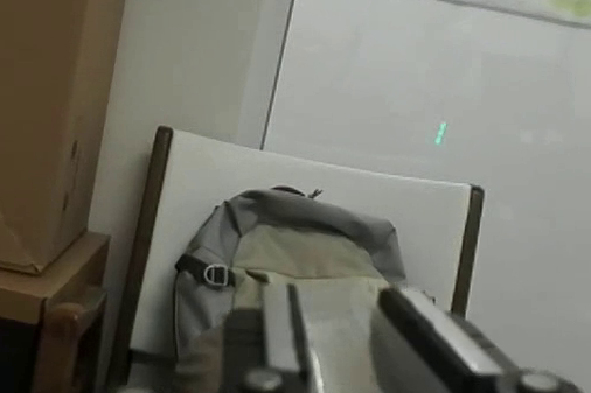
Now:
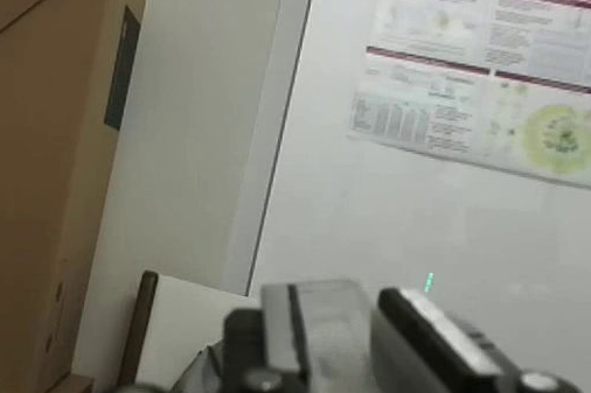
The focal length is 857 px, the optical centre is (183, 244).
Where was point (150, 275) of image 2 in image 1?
[164, 131]
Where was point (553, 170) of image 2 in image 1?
[573, 13]
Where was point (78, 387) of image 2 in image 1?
[96, 244]
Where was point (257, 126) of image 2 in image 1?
out of view
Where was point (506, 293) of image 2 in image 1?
[519, 142]
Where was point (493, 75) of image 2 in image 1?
out of view
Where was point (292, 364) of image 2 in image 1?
on the gripper
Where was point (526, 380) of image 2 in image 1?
on the gripper
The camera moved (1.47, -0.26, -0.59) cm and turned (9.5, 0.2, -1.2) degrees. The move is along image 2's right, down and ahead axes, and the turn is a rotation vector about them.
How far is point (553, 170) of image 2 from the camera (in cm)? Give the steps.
Match in image 1: (573, 13)
Lens distortion: small
Corrected for the turn = (573, 13) rotated by (-9.5, -0.2, 1.2) degrees = (561, 168)
Disparity in x = 561 - 553 = 8 px, too small to triangulate
Estimated depth ~ 173.7 cm
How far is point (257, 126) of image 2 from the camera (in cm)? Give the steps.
Match in image 1: out of view, so can't triangulate
Estimated depth ~ 104.3 cm
